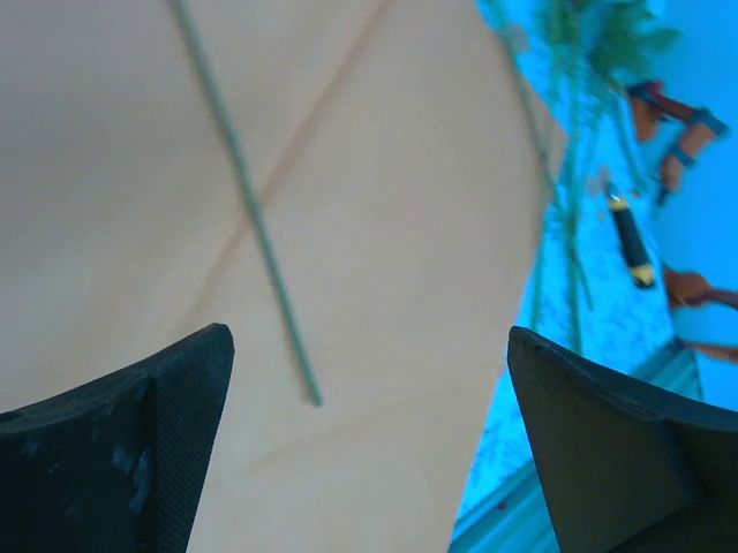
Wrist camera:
How far does the camera sit from the spot at 68,476? Use a full sentence.
=> The distance between the camera and the spot at 68,476 comes out to 2.7 in.
How far does the camera sit from the spot at 699,161? Use a full sentence.
=> The distance between the camera and the spot at 699,161 comes out to 26.1 in.
How far does the camera sit from the spot at 416,31? Use a full sentence.
=> The distance between the camera and the spot at 416,31 comes out to 15.7 in.
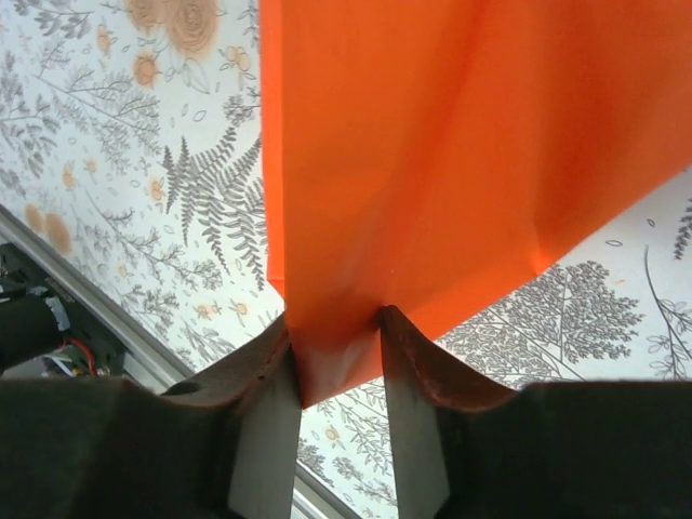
How far does the camera sit from the spot at 453,268? Use a full sentence.
=> The distance between the camera and the spot at 453,268 comes out to 6.8 in.
How far does the camera sit from the spot at 442,372? Use a full sentence.
=> The distance between the camera and the spot at 442,372 comes out to 3.4 in.
How far does the camera sit from the spot at 462,330? Use a full sentence.
=> The distance between the camera and the spot at 462,330 comes out to 8.7 in.
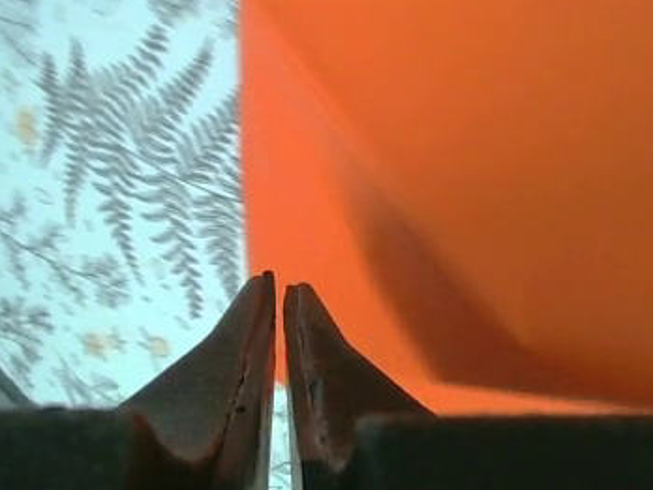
How far does the camera sit from the spot at 425,318? Use a full sentence.
=> The distance between the camera and the spot at 425,318 comes out to 7.9 in.
How far does the camera sit from the spot at 15,241? Use a full sentence.
=> The distance between the camera and the spot at 15,241 comes out to 12.9 in.
How far does the camera sit from the spot at 227,363? Use a full sentence.
=> The distance between the camera and the spot at 227,363 comes out to 3.9 in.
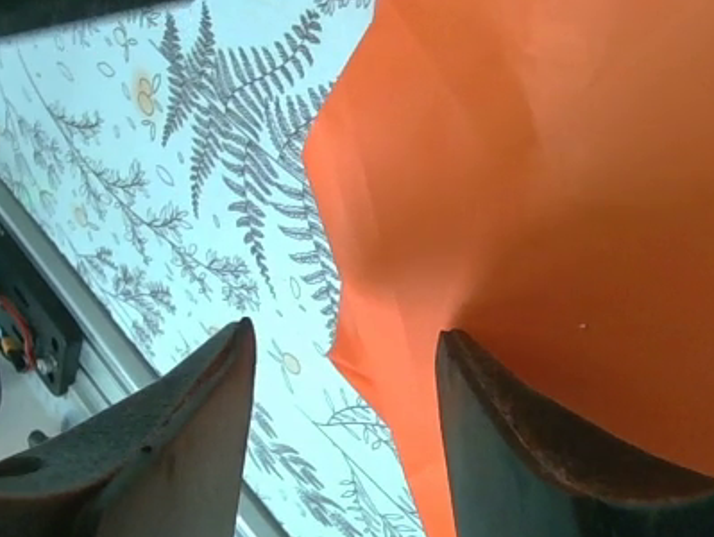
How far does the camera sit from the spot at 661,54? Use a full sentence.
=> The distance between the camera and the spot at 661,54 comes out to 4.9 in.
How far does the camera sit from the spot at 365,72? Use a full sentence.
=> The distance between the camera and the spot at 365,72 comes out to 6.8 in.
How far does the camera sit from the spot at 13,464? Use a full sentence.
=> The distance between the camera and the spot at 13,464 comes out to 2.9 in.
